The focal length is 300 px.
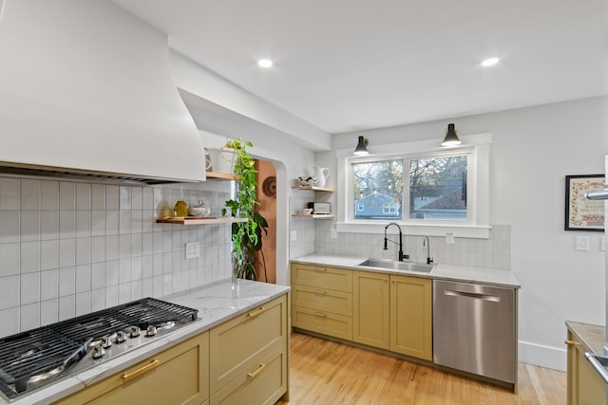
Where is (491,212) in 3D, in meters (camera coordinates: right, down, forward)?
(1.87, 0.10, 2.94)

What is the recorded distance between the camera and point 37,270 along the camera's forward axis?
4.65ft

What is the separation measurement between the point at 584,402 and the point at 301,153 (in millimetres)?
3082

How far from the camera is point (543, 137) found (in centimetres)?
273

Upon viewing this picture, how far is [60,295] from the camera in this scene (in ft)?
4.90

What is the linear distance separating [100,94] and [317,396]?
244 cm

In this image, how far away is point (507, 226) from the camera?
287 cm

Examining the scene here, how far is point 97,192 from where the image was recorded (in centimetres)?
165

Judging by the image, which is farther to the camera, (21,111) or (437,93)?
(437,93)

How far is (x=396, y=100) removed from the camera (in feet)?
8.69

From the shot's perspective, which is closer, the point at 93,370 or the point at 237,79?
the point at 93,370

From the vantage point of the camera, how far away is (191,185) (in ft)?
7.27

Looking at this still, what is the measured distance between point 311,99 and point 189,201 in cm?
137

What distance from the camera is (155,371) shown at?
1.33 meters

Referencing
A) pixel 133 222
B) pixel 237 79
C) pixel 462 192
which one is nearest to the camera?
pixel 133 222

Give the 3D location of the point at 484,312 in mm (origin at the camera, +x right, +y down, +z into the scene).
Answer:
(1489, 906, 2430)

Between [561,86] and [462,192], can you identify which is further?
[462,192]

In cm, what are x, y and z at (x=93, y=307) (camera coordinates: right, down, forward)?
(-116, 58, 162)

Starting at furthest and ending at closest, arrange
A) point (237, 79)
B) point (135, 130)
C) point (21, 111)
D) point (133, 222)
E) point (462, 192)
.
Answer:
point (462, 192) > point (237, 79) > point (133, 222) > point (135, 130) > point (21, 111)

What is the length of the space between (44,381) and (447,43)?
2457mm

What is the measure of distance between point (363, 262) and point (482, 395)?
1.51 m

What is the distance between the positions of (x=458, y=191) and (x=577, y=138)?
1.05 meters

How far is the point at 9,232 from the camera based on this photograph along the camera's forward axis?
4.38 feet
